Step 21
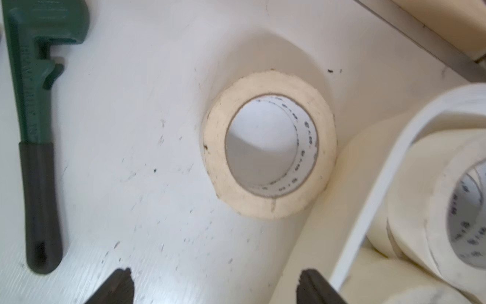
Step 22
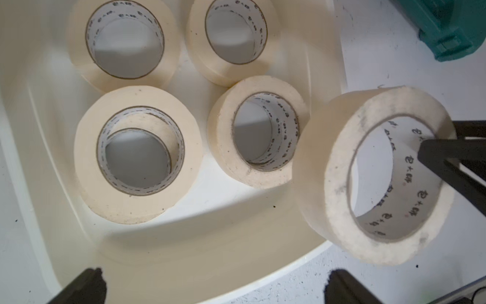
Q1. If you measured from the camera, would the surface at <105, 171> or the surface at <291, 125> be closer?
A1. The surface at <105, 171>

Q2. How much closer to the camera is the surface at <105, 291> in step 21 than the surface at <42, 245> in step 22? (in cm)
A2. 10.8 cm

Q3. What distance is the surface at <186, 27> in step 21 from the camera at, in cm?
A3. 21.4 cm

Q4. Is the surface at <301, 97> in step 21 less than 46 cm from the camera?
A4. Yes

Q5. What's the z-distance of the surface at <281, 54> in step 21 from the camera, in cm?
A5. 23.7 cm

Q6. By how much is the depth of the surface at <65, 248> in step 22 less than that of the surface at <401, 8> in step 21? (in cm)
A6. 6.9 cm

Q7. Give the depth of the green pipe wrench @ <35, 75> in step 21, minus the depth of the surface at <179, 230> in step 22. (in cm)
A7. -13.5 cm

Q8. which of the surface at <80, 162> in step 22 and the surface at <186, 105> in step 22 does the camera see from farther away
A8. The surface at <186, 105> in step 22

